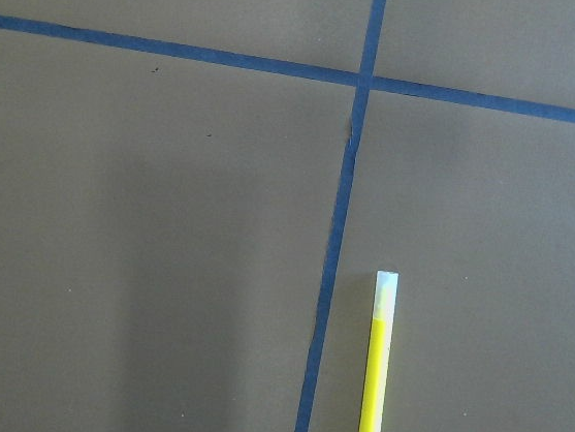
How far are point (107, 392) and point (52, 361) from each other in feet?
0.166

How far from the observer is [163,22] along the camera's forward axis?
0.370 metres

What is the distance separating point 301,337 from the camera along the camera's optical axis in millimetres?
368

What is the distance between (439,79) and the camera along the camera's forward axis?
363mm

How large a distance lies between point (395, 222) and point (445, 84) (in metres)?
0.111

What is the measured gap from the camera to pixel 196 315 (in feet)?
1.215

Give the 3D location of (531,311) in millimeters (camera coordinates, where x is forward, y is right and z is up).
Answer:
(362, 185, -73)

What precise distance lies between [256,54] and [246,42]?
0.46 inches

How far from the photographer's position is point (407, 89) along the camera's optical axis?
0.364m

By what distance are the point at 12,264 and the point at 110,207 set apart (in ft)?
0.297

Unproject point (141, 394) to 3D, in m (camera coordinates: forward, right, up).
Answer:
(0.372, -0.114, -0.140)

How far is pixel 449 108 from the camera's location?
0.363 metres

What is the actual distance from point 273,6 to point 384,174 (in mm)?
153

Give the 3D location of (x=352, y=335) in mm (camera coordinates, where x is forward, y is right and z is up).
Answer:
(366, 50, -92)

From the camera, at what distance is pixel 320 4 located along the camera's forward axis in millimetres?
366

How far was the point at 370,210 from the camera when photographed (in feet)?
1.199

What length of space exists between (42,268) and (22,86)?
0.143 meters

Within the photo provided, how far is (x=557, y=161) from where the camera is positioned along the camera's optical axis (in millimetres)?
360
